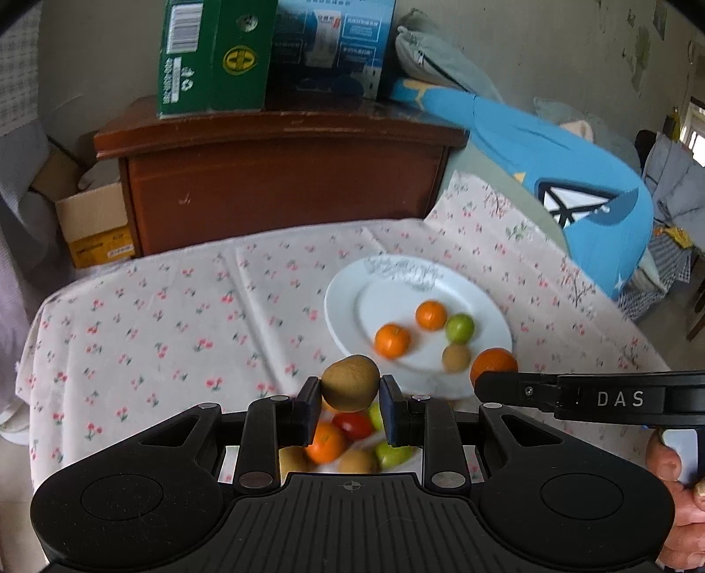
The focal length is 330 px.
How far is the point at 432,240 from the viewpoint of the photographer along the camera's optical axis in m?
0.487

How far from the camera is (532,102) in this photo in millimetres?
776

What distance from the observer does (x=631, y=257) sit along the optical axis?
0.920ft

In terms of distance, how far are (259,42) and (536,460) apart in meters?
0.370

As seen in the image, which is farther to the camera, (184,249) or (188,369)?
(184,249)

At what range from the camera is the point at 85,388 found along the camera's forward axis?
0.212m

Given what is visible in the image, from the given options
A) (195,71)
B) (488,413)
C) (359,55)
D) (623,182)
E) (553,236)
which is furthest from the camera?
(359,55)

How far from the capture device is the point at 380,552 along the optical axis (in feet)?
0.137

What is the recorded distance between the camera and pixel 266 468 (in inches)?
2.56

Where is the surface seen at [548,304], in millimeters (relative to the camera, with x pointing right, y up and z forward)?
(256, 0, 380)

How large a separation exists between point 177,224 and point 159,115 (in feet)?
0.443

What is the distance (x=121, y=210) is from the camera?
0.393 m

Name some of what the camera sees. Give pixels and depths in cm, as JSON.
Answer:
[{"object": "blue box", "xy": [331, 49], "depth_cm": 45.7}, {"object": "blue plush cushion", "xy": [573, 176], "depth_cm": 31.1}, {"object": "brown wooden cabinet", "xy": [282, 185], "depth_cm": 38.2}, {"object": "white plate", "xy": [388, 282], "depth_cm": 38.2}, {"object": "brown kiwi", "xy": [350, 381], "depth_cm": 14.4}, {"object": "green box", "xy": [212, 57], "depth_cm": 23.0}]

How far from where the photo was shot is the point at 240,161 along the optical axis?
1.090ft

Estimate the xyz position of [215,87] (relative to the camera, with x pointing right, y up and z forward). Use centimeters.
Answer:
(-13.7, 21.6, 25.5)

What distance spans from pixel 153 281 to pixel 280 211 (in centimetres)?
18.2

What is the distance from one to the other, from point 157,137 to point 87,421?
0.271m

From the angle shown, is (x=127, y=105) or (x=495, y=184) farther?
(x=127, y=105)
